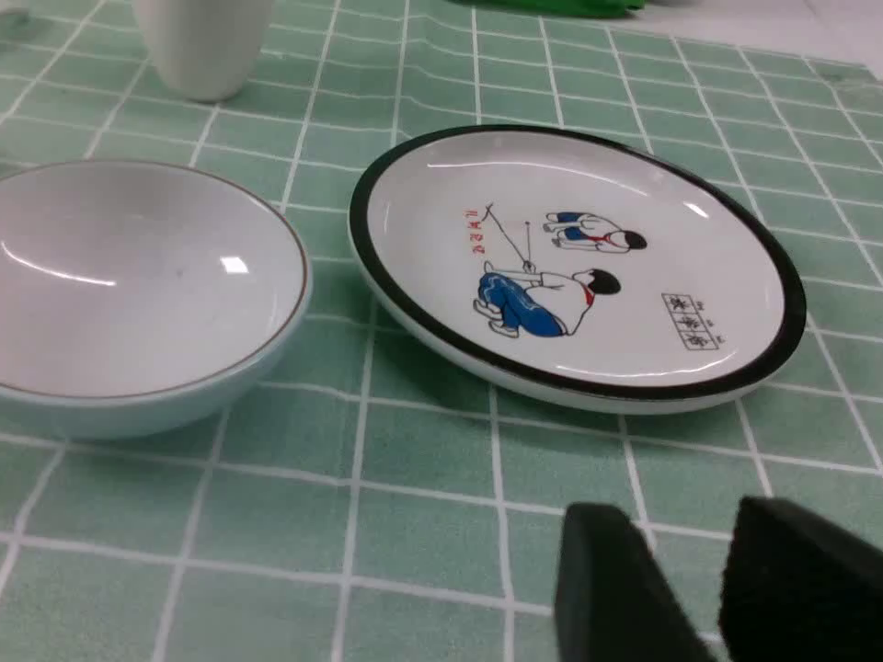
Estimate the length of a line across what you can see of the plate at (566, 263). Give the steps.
Physical size: about 18.0 cm
Edge pixels: (352, 203), (800, 337)
Size in the image = sqrt((800 - 352)^2 + (337 - 203)^2) = 468 px
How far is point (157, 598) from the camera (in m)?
0.233
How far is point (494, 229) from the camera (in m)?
0.369
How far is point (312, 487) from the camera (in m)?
0.265
